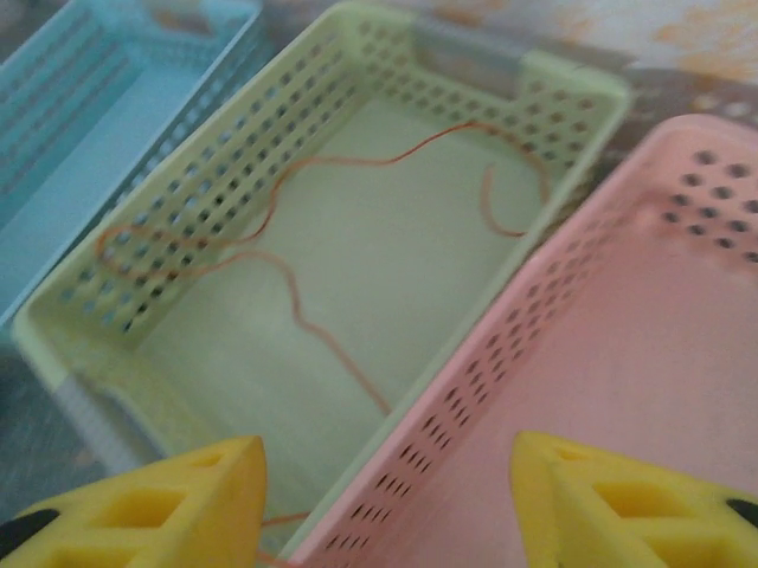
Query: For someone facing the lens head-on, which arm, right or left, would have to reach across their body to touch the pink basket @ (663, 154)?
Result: Right.
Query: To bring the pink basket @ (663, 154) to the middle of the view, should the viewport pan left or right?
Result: Right.
